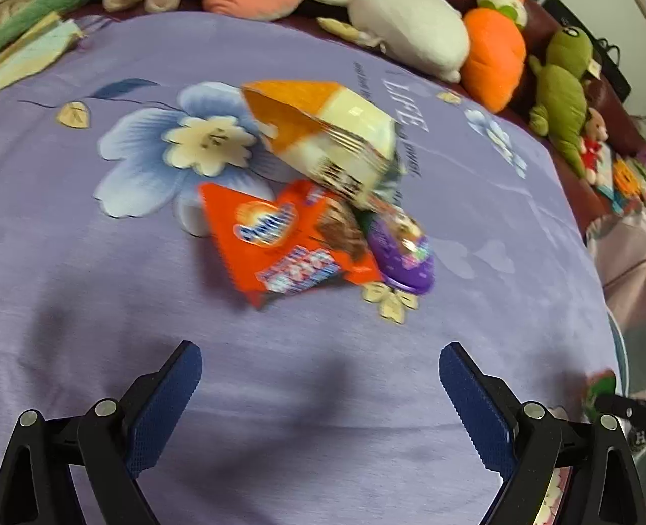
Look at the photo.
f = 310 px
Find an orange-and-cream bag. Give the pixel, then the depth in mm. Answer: (327,136), 147 mm
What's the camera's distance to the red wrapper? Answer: 138 mm.
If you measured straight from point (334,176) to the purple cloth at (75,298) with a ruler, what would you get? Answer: 151 mm.
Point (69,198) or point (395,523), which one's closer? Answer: Point (395,523).
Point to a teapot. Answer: Teapot not visible.
